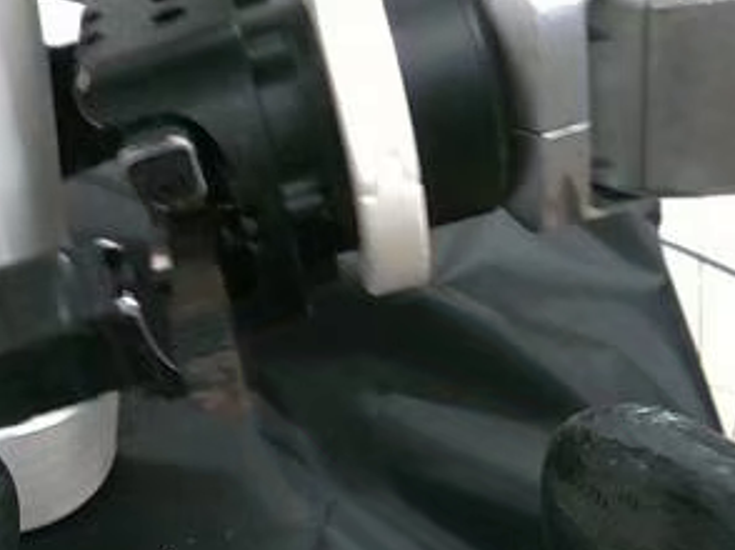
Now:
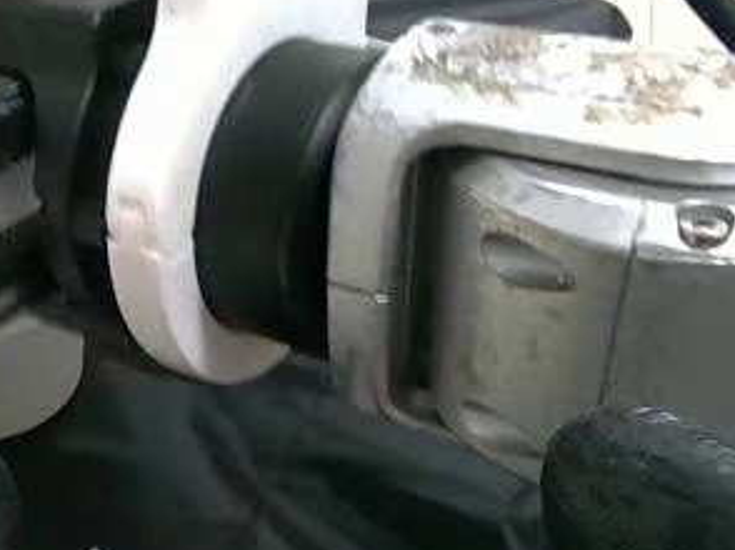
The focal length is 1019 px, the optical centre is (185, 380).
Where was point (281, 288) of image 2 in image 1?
moved
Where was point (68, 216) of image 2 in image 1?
moved
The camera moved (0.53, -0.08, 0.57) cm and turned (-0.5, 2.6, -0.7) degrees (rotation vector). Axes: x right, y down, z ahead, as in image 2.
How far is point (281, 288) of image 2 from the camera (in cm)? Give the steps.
Same point in image 1: it moved, so can't triangulate
Depth ≈ 13.6 cm
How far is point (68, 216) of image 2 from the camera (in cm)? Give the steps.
Same point in image 1: it moved, so can't triangulate
Depth ≈ 14.8 cm
